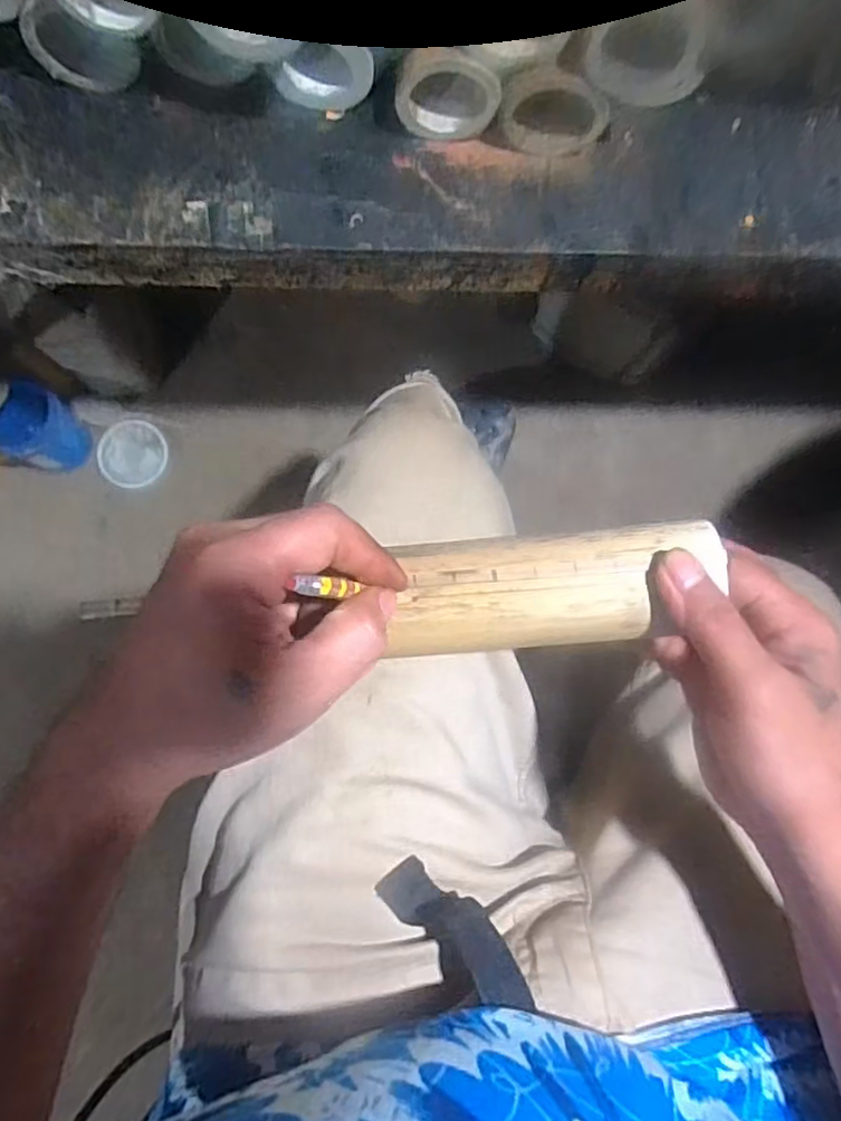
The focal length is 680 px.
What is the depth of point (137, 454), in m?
0.877
